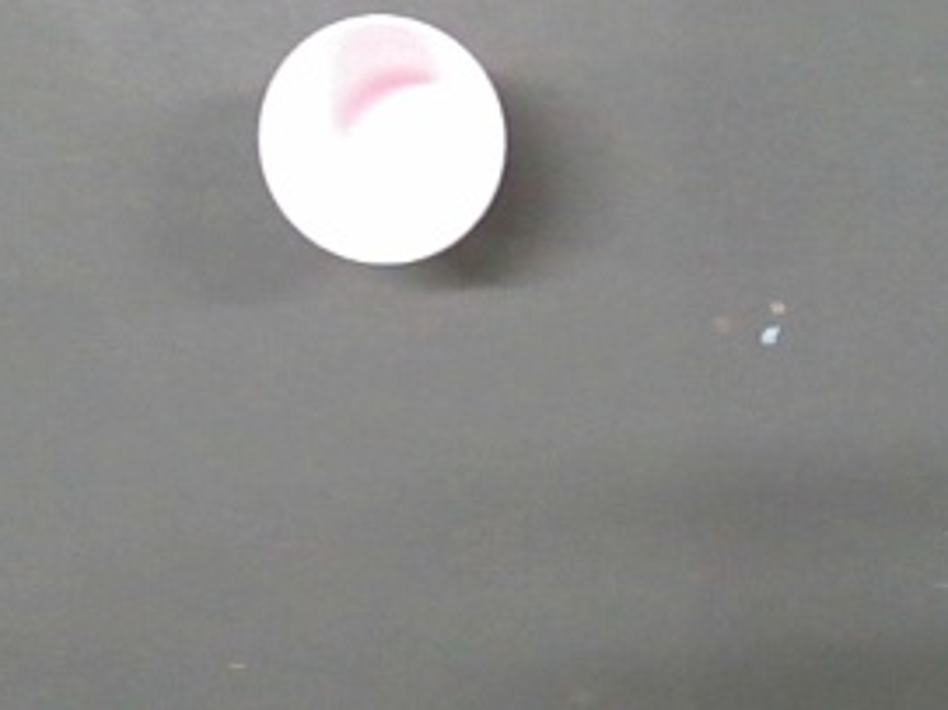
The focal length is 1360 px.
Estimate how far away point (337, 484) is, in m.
0.544
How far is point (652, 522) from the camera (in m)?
0.546
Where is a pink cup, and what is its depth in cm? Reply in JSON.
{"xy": [383, 138], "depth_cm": 49.8}
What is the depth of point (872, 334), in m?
0.522
